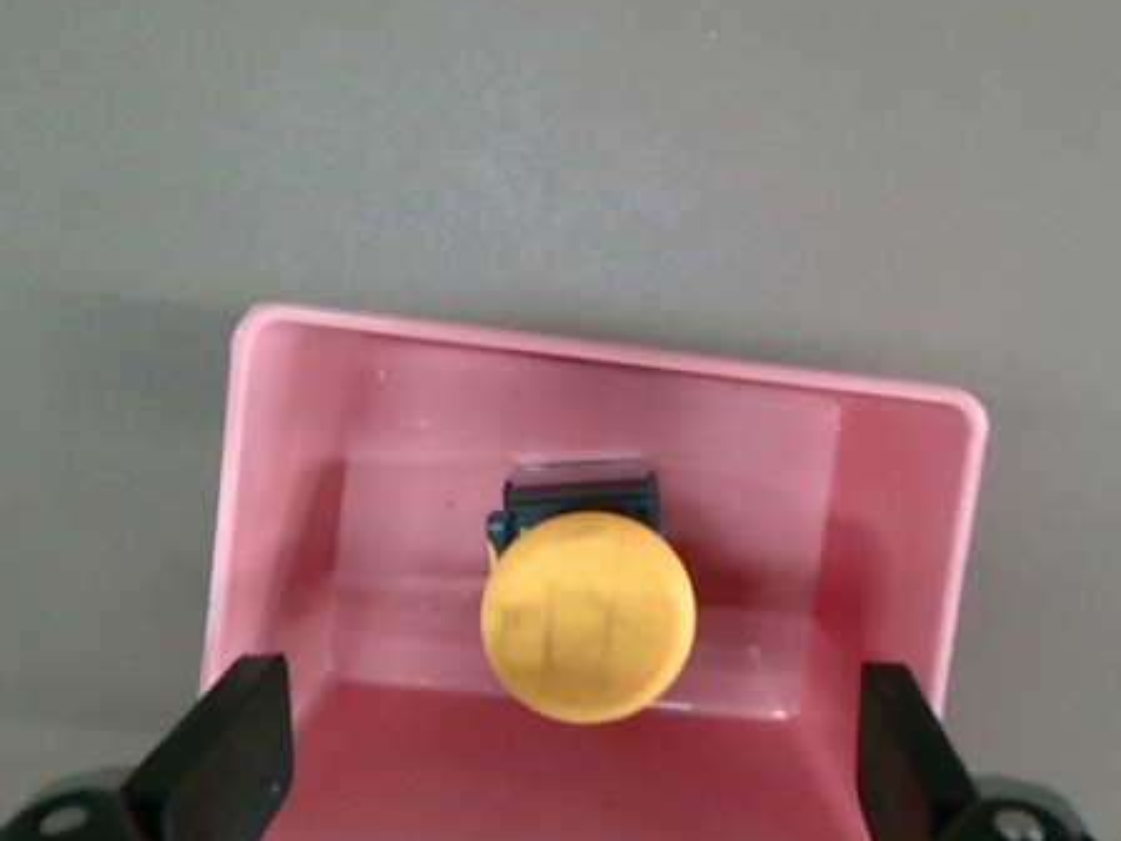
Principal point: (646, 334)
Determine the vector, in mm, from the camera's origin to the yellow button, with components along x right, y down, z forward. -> (-11, 50, 172)
